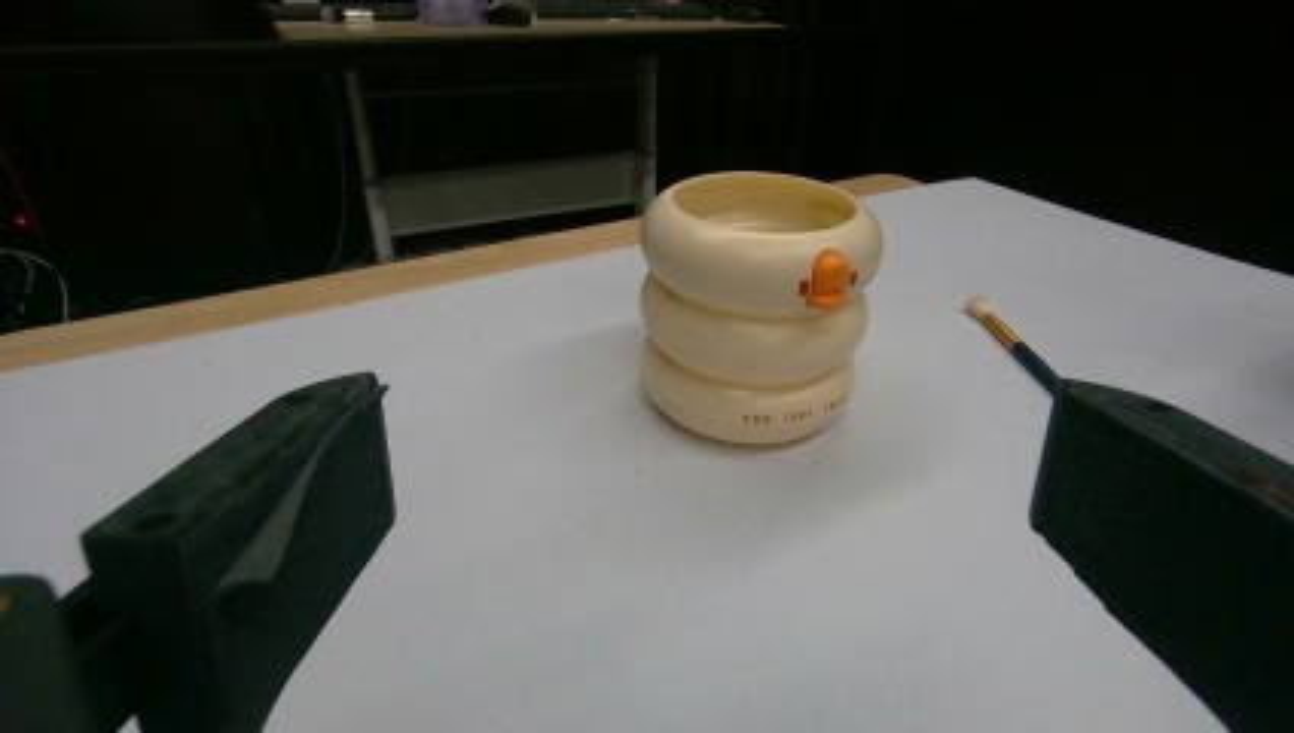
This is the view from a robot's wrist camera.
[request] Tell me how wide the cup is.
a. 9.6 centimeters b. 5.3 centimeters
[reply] a
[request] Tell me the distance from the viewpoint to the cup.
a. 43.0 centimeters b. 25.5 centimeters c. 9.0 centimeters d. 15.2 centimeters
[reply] b
